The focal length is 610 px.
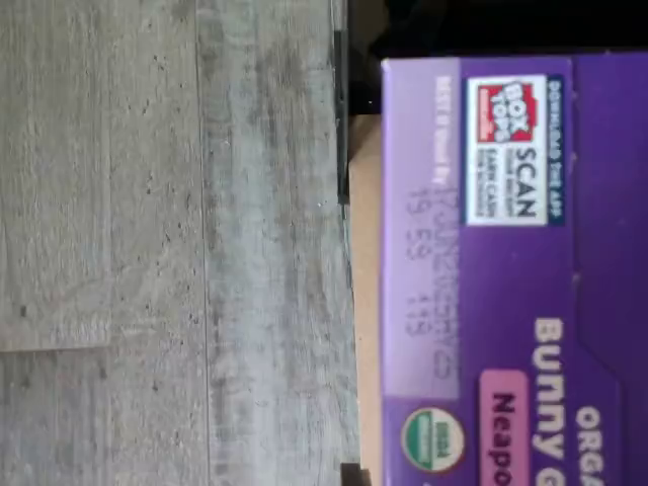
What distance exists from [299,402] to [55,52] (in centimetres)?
26.8

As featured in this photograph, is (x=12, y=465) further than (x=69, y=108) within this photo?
No

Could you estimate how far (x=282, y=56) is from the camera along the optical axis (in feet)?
1.280

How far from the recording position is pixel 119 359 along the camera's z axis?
369 mm

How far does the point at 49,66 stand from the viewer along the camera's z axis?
1.276ft

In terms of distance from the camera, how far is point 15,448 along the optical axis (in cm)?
36.3

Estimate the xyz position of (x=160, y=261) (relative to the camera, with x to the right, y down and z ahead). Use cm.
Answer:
(-10.6, 0.5, 37.5)

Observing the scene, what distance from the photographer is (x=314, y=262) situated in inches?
14.79

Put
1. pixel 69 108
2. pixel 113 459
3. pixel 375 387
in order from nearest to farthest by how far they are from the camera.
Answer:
pixel 375 387 → pixel 113 459 → pixel 69 108

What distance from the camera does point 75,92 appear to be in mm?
387

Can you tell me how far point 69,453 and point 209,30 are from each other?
27.2 cm

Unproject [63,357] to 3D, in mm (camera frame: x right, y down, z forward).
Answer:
(-162, 62, 369)

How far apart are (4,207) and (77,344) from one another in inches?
3.83

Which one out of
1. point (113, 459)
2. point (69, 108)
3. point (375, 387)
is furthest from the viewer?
point (69, 108)

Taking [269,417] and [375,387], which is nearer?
[375,387]

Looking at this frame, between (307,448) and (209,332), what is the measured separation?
0.091 metres

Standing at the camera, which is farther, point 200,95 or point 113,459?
point 200,95

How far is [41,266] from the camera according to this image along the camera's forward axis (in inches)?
14.78

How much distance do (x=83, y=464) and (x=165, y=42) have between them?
26.3cm

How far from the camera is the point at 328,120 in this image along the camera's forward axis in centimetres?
38.6

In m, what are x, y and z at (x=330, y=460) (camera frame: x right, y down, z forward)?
(-0.001, 0.122, 0.363)

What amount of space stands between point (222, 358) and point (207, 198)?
0.324 ft

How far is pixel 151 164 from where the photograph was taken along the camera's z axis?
1.254 ft
